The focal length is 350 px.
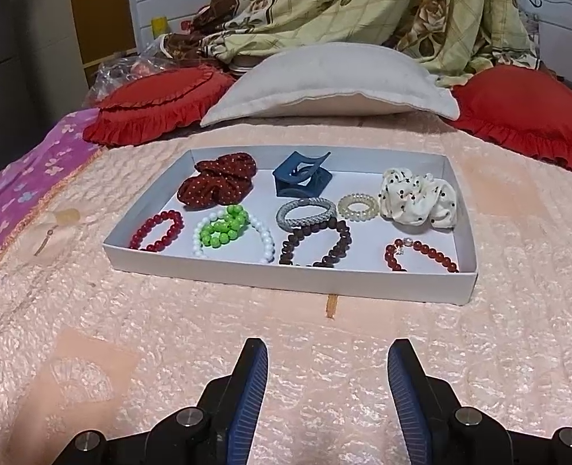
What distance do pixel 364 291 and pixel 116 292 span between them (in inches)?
8.85

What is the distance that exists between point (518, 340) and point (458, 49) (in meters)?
0.992

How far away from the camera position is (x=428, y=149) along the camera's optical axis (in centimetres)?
46.5

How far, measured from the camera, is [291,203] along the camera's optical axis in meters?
0.371

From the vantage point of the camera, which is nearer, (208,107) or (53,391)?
(53,391)

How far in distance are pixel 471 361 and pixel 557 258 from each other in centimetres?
16.5

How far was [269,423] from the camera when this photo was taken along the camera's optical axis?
195 millimetres

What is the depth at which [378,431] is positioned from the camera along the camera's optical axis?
0.182 meters

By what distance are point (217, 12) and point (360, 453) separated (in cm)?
121.6

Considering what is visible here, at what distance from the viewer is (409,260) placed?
296mm

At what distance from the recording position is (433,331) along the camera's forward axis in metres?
0.235

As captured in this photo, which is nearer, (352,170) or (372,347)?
(372,347)

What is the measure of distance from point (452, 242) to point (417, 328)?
0.110 meters

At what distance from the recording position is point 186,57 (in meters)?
0.967

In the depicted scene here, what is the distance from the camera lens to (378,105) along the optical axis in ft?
1.680

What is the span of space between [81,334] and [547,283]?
417 millimetres

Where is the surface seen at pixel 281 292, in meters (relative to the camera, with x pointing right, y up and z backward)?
(-0.004, -0.049, -0.286)

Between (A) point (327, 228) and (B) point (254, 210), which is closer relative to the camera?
(A) point (327, 228)

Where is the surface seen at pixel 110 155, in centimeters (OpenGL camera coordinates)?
(-32.5, 14.5, -58.7)

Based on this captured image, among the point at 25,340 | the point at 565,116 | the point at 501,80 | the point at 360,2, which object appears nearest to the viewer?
the point at 25,340

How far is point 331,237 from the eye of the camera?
1.080 feet

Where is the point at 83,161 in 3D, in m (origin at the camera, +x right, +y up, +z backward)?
(-0.408, 0.148, -0.619)

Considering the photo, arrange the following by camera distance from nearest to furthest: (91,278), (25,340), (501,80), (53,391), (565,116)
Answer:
1. (53,391)
2. (25,340)
3. (91,278)
4. (565,116)
5. (501,80)
